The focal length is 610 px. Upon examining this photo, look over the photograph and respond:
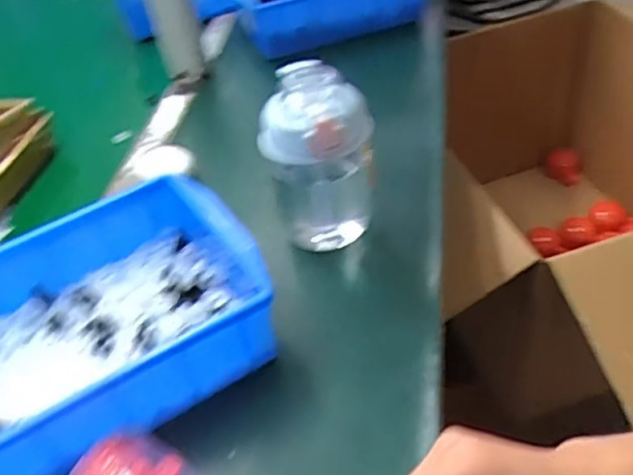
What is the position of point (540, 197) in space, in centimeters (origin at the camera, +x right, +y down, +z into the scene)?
(41.6, -7.5, 113.5)

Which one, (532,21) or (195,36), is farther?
(532,21)

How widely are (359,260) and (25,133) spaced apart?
15.85 inches

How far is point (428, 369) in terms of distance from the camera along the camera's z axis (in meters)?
0.436

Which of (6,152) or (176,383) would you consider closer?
(176,383)

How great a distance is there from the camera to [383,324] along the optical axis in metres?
0.472

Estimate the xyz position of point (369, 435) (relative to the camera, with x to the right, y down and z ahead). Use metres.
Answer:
(0.038, 0.142, 0.437)

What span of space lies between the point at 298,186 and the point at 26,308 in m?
0.237

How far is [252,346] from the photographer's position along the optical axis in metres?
0.432

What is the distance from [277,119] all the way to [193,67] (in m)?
0.371

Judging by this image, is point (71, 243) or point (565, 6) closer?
point (71, 243)

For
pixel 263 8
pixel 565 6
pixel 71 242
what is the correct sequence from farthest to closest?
pixel 565 6 > pixel 263 8 > pixel 71 242

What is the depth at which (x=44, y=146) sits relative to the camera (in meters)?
0.695

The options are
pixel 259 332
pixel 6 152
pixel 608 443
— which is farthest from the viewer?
pixel 6 152

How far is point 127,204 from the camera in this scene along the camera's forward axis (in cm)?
51.2

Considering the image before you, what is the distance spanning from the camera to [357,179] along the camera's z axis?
52.8cm

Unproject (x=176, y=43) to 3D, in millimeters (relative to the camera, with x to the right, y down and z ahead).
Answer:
(-175, -242, 763)

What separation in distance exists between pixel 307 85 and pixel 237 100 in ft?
1.164

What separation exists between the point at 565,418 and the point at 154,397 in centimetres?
65.3

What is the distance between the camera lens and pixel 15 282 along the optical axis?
497 mm

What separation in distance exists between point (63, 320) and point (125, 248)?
8.2 cm

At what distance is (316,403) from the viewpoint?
0.456 meters

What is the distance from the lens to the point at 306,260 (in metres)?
0.525
